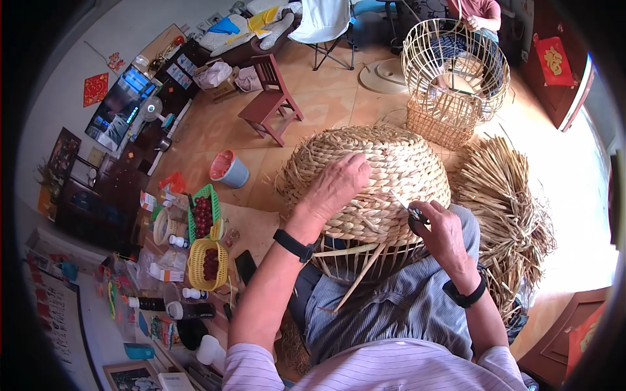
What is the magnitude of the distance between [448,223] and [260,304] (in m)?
0.35

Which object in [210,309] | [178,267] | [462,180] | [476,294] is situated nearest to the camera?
[476,294]

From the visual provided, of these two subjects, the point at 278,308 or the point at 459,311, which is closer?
the point at 278,308

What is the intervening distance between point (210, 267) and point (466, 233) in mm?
869

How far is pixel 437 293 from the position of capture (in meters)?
0.38

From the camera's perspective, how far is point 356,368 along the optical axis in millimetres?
243

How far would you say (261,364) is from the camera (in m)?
0.21

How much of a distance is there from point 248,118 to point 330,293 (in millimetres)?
1144

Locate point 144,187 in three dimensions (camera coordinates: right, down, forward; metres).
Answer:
(-2.648, -0.189, 2.199)

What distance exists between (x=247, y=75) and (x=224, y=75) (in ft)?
1.00

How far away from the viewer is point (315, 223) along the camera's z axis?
0.34 meters

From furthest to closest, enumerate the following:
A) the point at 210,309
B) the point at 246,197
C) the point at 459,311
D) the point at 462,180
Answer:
the point at 246,197, the point at 462,180, the point at 210,309, the point at 459,311

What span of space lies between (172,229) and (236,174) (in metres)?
0.57

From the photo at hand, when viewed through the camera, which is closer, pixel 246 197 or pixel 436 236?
pixel 436 236

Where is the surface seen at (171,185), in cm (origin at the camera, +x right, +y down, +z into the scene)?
(-94.7, -9.4, 104.4)

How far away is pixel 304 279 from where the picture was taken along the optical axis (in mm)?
548

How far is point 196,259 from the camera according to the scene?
0.68 metres

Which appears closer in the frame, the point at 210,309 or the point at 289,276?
the point at 289,276

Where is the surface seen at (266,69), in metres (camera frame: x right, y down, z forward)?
(-0.327, -0.838, 1.051)

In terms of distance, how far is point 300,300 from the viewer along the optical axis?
50.2 cm

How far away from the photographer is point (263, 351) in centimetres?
23.0

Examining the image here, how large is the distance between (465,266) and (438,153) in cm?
87.0

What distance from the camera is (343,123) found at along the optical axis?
1.23 meters
